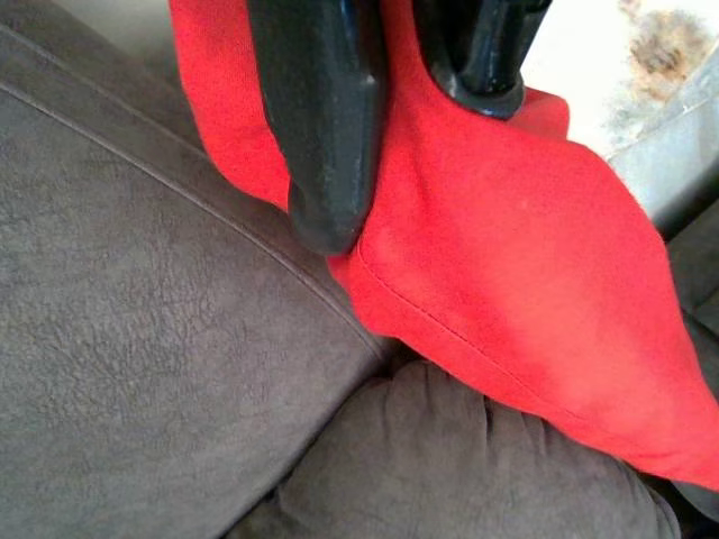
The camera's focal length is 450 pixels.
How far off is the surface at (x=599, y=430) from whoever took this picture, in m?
Roughly 0.196 metres.

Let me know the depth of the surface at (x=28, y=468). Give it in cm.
Roughly 20.8 centimetres.

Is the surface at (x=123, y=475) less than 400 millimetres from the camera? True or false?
True.

